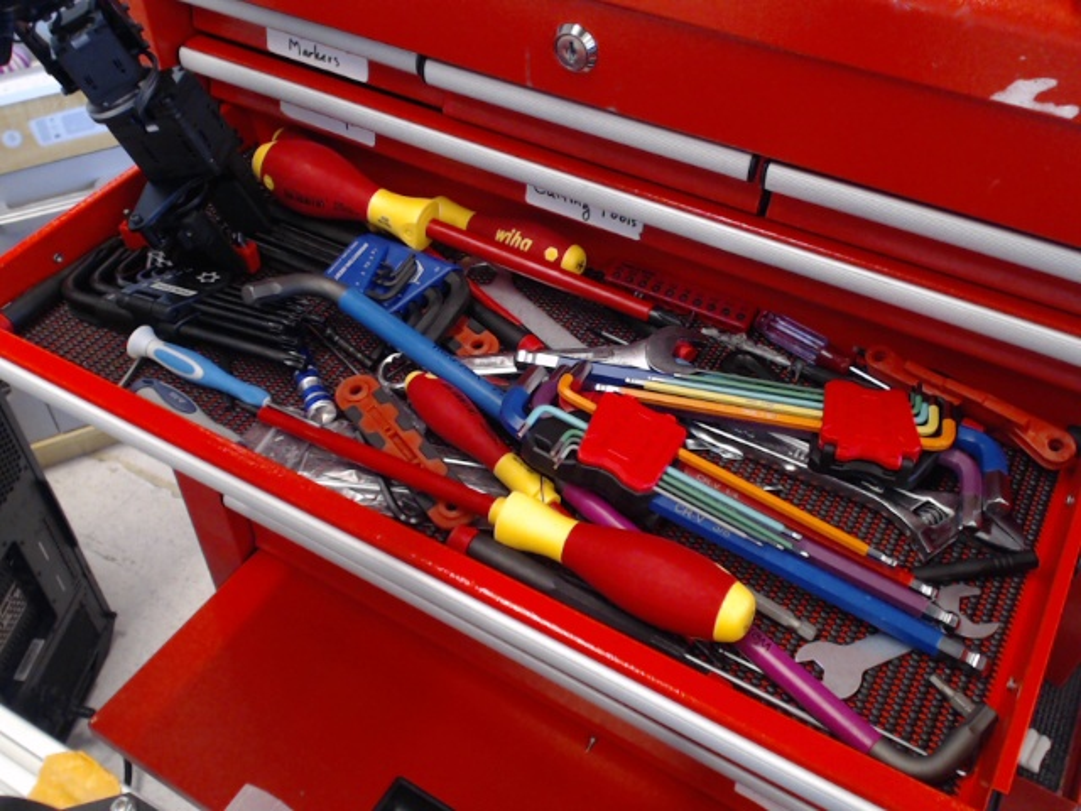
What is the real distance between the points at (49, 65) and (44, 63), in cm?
0.2
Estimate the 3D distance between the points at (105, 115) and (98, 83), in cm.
1.5
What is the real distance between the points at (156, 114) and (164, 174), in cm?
4.0
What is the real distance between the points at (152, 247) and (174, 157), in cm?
4.7
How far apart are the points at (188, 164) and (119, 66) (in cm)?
5.5
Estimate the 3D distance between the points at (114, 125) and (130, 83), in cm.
2.4
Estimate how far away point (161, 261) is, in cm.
53.2
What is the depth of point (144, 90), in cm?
50.2
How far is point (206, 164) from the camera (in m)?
0.521
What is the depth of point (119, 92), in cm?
50.2
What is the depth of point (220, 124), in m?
0.527
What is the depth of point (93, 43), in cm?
48.5
